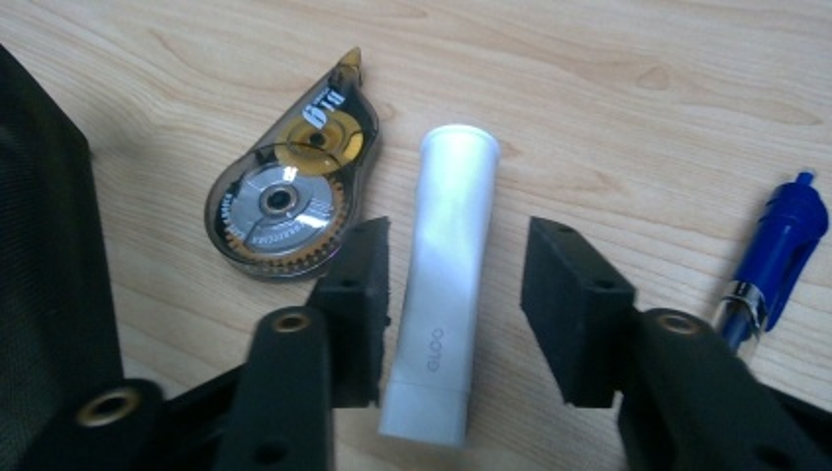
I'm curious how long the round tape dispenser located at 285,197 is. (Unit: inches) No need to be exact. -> Around 3 inches, longest side.
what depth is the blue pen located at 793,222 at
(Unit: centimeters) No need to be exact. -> It's roughly 13 centimeters from the lens.
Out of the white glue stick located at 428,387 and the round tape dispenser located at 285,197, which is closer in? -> Pretty sure it's the white glue stick.
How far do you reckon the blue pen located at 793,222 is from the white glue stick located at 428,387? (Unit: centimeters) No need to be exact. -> Roughly 12 centimeters in a straight line.
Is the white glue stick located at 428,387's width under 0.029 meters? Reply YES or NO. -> YES
